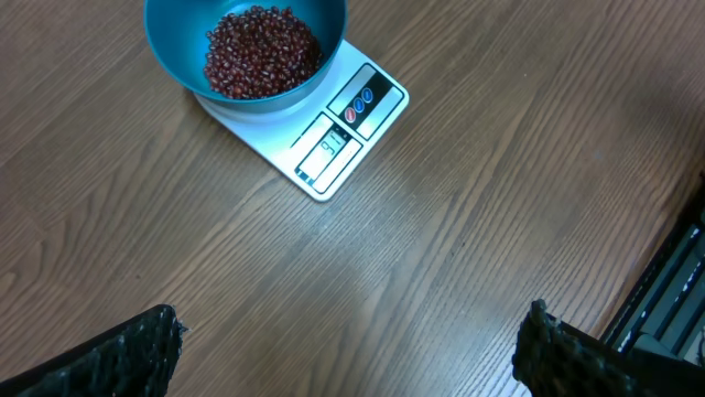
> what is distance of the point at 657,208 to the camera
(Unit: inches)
Looks like 15.4 inches.
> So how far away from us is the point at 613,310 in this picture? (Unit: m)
It's roughly 0.369 meters from the lens.
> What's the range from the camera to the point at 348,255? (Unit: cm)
Estimated at 36.4 centimeters.
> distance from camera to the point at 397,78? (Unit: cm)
It's roughly 40.2 centimeters from the lens.
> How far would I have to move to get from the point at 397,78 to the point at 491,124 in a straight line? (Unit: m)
Approximately 0.117 meters.
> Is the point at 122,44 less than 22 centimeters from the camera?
No
